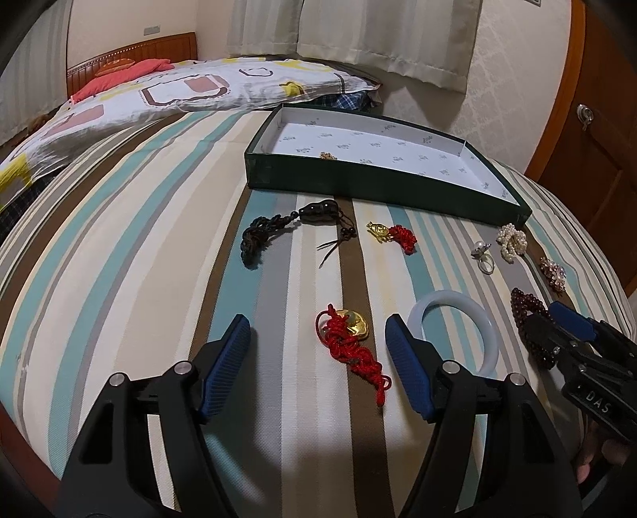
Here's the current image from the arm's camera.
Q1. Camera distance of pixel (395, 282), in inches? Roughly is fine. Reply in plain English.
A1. Relative to the camera, pixel (395, 282) sits at a depth of 6 in.

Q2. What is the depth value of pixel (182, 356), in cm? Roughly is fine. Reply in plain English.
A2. From the lens, pixel (182, 356) is about 11 cm away.

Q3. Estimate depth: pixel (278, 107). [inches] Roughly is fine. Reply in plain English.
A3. Measured from the camera, pixel (278, 107) is 12 in away.

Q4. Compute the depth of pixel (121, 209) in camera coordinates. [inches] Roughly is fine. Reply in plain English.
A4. The distance between the lens and pixel (121, 209) is 7 in.

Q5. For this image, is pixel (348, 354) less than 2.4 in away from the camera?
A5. no

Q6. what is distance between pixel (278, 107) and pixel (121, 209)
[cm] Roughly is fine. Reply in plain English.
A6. Pixel (278, 107) and pixel (121, 209) are 25 cm apart.

